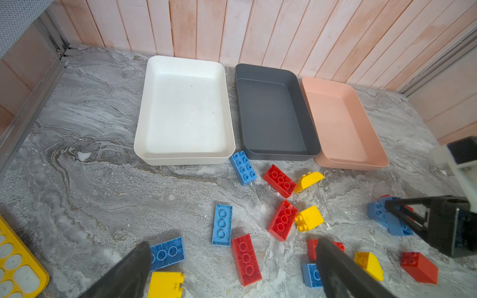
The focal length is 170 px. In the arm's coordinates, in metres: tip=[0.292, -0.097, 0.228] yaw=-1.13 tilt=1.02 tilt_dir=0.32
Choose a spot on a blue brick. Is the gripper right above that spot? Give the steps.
Blue brick: pixel (222, 220)
Where the gripper would land: (207, 258)
Error right in the picture ≈ 0.023 m
Error up in the picture ≈ 0.053 m
Picture right, in the arm's axes = (cos(yaw), sin(yaw)) = (cos(-1.13), sin(-1.13)) = (0.427, -0.904)
Picture up, in the arm's axes = (-sin(yaw), cos(yaw)) = (0.904, 0.427)
Move = error right × picture right + error up × picture up = 0.023 × (0.427, -0.904) + 0.053 × (0.904, 0.427) = (0.058, 0.002) m
Goal = tip + move = (0.292, -0.097) + (0.058, 0.002) = (0.350, -0.095) m
Length of the move = √(0.058² + 0.002²) = 0.058 m
Lined up (within 0.02 m)? 0.058 ≥ 0.02, so no
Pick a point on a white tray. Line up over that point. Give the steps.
White tray: pixel (184, 131)
Where the gripper would land: (207, 258)
Error right in the picture ≈ -0.067 m
Error up in the picture ≈ 0.228 m
Picture right, in the arm's axes = (cos(yaw), sin(yaw)) = (cos(-1.13), sin(-1.13)) = (0.427, -0.904)
Picture up, in the arm's axes = (-sin(yaw), cos(yaw)) = (0.904, 0.427)
Move = error right × picture right + error up × picture up = -0.067 × (0.427, -0.904) + 0.228 × (0.904, 0.427) = (0.178, 0.158) m
Goal = tip + move = (0.292, -0.097) + (0.178, 0.158) = (0.470, 0.061) m
Length of the move = √(0.178² + 0.158²) = 0.238 m
Lined up to begin with (within 0.02 m)? 0.238 ≥ 0.02, so no
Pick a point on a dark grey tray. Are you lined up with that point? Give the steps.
Dark grey tray: pixel (277, 125)
Where the gripper would land: (207, 258)
Error right in the picture ≈ 0.161 m
Error up in the picture ≈ 0.279 m
Picture right, in the arm's axes = (cos(yaw), sin(yaw)) = (cos(-1.13), sin(-1.13)) = (0.427, -0.904)
Picture up, in the arm's axes = (-sin(yaw), cos(yaw)) = (0.904, 0.427)
Move = error right × picture right + error up × picture up = 0.161 × (0.427, -0.904) + 0.279 × (0.904, 0.427) = (0.321, -0.026) m
Goal = tip + move = (0.292, -0.097) + (0.321, -0.026) = (0.613, -0.123) m
Length of the move = √(0.321² + (-0.026)²) = 0.322 m
Lined up (within 0.02 m)? 0.322 ≥ 0.02, so no
